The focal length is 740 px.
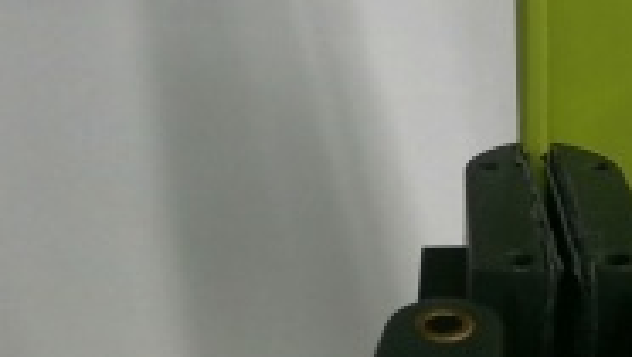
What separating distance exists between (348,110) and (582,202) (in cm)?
16.1

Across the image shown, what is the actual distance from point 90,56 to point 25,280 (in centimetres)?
6.3

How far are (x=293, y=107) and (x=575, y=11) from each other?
120 millimetres

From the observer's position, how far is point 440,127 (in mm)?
249

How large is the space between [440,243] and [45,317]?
109mm

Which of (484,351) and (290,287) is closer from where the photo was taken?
(484,351)

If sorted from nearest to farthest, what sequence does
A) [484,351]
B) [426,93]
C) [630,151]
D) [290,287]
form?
1. [484,351]
2. [630,151]
3. [290,287]
4. [426,93]

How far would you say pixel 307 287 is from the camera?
205 mm

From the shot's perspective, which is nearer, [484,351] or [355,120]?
[484,351]

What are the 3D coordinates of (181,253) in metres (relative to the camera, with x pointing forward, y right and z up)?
(0.197, -0.032, -0.019)

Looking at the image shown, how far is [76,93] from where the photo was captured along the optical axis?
0.20 m

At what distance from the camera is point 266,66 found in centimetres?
23.3

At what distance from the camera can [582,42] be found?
0.12m

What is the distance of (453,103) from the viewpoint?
257mm

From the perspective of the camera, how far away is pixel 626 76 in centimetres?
11.6

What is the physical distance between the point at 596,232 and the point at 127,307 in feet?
0.45

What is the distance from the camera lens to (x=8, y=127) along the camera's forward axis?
19.5cm

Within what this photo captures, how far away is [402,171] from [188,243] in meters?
0.07

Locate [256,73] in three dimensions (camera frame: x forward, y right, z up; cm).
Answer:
(23.0, -1.7, 3.2)

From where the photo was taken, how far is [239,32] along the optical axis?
234 mm

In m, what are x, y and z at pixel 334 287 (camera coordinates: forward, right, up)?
(0.209, 0.006, -0.030)

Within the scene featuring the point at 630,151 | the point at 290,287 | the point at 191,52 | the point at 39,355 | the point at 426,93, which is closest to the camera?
the point at 630,151

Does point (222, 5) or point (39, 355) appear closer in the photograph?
point (39, 355)
